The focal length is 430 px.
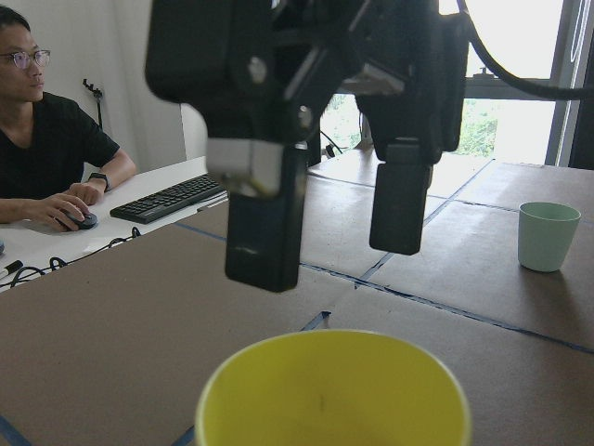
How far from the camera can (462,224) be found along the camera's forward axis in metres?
0.781

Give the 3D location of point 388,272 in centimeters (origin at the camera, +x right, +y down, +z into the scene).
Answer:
(13.1, 6.8, 62.1)

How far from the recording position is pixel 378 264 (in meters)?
0.647

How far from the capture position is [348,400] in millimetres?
160

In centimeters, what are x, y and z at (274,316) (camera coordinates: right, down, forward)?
(-2.8, 11.1, 52.9)

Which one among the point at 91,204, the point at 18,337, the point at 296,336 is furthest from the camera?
the point at 91,204

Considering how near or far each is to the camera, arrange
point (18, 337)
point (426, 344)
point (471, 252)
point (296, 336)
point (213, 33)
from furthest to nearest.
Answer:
point (471, 252), point (18, 337), point (426, 344), point (296, 336), point (213, 33)

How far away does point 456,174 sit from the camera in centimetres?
108.1

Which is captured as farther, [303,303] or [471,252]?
[471,252]

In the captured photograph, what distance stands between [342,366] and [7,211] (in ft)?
3.962

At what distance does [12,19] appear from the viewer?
115.2 cm

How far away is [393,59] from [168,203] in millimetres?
1086

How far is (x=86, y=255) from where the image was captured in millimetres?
899

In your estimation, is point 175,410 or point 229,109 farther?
point 175,410

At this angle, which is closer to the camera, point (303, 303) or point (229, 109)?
point (229, 109)

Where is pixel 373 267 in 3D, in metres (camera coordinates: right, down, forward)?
(0.112, 0.062, 0.638)

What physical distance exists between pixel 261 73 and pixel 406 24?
74mm

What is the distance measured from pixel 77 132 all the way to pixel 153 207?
0.477 m

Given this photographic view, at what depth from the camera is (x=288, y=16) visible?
0.377 feet

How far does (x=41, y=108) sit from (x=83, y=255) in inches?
25.99

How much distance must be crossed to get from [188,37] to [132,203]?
114.6 cm

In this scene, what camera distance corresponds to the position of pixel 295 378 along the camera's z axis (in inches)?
6.23

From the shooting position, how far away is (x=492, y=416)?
37.7 cm
